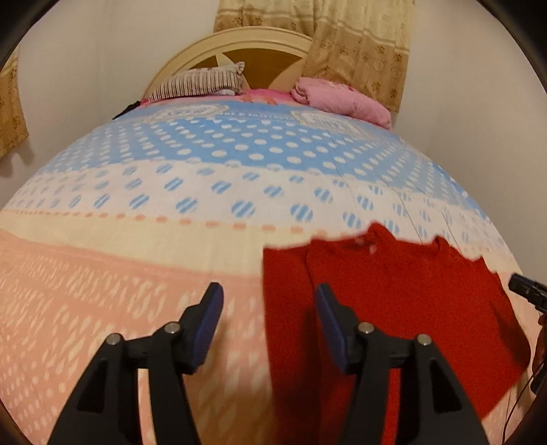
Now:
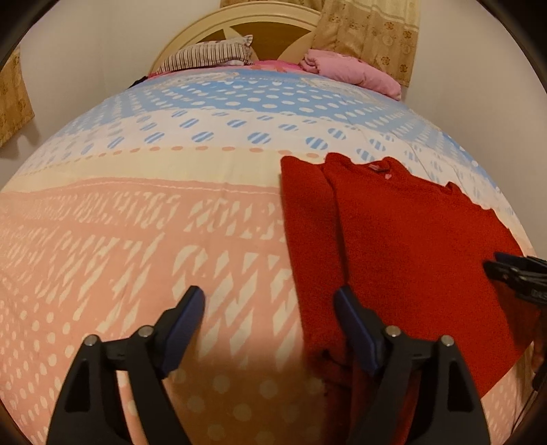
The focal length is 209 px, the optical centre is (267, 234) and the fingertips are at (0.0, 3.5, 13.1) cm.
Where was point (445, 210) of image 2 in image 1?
[430, 279]
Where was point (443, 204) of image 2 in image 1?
[428, 273]
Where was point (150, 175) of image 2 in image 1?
[136, 255]
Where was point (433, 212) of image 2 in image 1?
[417, 286]
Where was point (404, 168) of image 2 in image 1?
[390, 234]
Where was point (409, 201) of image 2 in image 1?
[392, 279]
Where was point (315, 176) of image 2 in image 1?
[295, 271]
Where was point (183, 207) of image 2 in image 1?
[171, 300]
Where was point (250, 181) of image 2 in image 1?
[233, 270]
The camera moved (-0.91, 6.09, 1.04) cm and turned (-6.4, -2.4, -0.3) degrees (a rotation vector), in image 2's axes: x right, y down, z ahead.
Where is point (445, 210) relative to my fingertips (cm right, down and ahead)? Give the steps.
Match in image 1: (430, 279)
Lens distortion: too large to triangulate
Depth by eye ~ 18.3 cm
Right of the camera ~ 21.5 cm
Down from the camera ~ -2.9 cm
Offset = (right, down, depth) - fingertips = (21.5, -2.9, 18.3) - (0.0, 3.5, 13.1) = (21.5, -6.4, 5.2) cm
Would closing now pinch that exact spot? no
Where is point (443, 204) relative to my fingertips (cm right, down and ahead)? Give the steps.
Match in image 1: (428, 273)
Lens distortion: too large to triangulate
Depth by eye ~ 19.0 cm
Right of the camera ~ 22.0 cm
Down from the camera ~ -3.6 cm
Offset = (right, down, depth) - fingertips = (22.0, -3.6, 19.0) - (0.0, 3.5, 13.1) = (22.0, -7.1, 5.9) cm
Would closing now pinch that exact spot? no
